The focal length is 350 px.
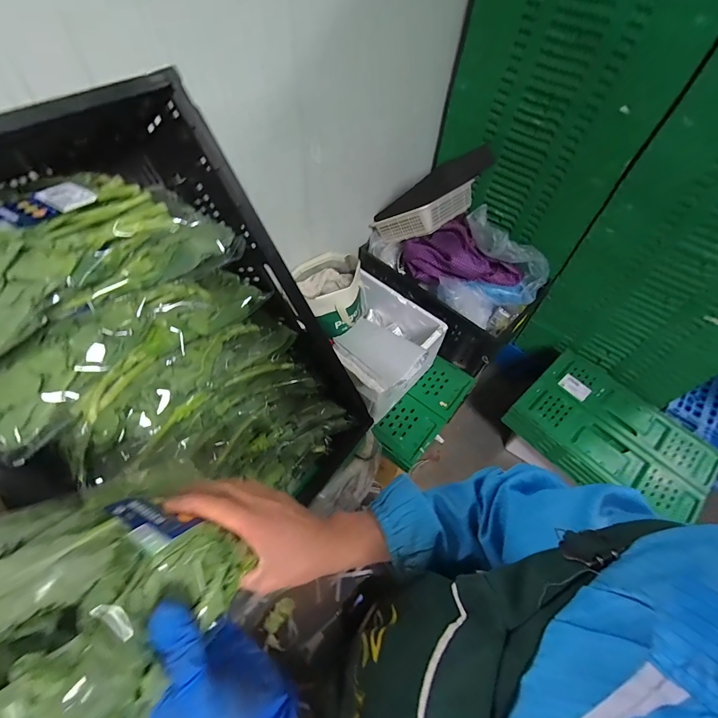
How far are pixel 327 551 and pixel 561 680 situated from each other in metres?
0.207

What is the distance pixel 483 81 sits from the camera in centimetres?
104.5

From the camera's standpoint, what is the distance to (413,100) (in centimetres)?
116.0

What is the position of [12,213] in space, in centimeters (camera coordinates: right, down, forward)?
(-36.8, -15.5, 37.1)

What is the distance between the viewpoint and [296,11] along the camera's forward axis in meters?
0.943

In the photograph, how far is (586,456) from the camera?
3.586ft

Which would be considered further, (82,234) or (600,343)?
(600,343)

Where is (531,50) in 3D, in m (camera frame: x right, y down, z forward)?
(0.456, -0.818, 0.924)

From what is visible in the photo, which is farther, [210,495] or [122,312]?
[122,312]

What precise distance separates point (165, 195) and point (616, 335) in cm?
141.5

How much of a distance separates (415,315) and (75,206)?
84.4cm

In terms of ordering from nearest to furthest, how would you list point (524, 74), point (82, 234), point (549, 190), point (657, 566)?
1. point (657, 566)
2. point (82, 234)
3. point (524, 74)
4. point (549, 190)

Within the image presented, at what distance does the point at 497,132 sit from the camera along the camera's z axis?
3.545ft

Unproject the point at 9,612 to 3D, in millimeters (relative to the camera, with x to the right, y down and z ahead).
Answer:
(-184, 133, 183)

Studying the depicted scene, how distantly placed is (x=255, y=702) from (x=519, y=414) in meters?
1.156

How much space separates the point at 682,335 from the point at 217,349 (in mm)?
1315

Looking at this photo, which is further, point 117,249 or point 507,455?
point 507,455

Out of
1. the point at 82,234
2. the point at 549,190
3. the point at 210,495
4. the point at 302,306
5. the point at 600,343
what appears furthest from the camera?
the point at 600,343

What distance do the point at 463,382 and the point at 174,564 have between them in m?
1.020

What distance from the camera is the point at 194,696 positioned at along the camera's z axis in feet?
0.698

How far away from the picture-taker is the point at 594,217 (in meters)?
1.099

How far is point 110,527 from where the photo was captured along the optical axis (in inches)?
9.77

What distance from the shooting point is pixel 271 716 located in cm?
23.7
